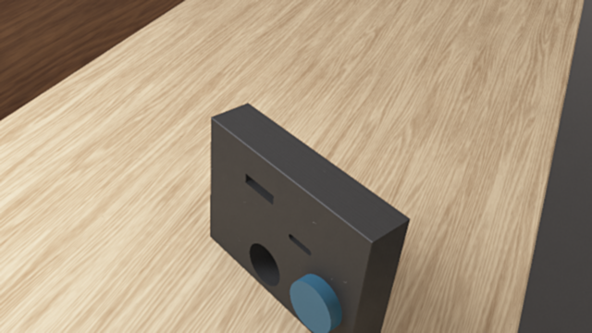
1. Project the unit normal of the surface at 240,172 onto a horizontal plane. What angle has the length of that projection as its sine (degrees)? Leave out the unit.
90
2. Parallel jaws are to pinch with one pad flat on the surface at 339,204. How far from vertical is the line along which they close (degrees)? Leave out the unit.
0
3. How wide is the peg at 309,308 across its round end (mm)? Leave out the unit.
42
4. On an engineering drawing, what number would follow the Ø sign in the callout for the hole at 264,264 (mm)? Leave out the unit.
38
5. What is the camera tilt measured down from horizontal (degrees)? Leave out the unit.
37
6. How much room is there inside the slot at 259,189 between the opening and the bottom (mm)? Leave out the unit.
7
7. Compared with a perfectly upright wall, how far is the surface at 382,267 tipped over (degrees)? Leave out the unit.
0
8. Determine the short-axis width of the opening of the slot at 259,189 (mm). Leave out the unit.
9
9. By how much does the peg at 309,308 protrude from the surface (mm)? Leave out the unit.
11
